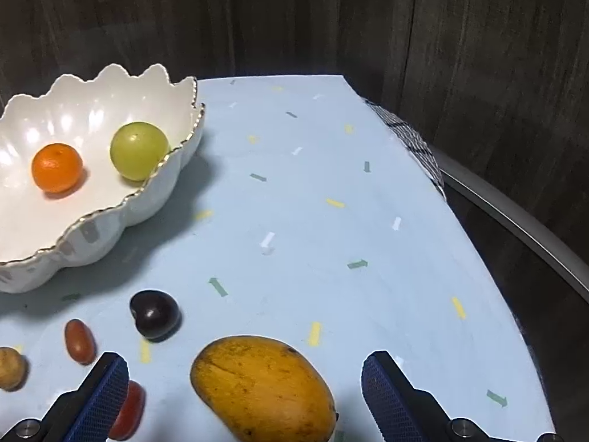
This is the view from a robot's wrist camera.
* **the dark plum located at column 154, row 314 - width (m):** 0.026
* **farther from camera (the dark plum located at column 154, row 314 vs the yellow mango located at column 264, row 398):** dark plum
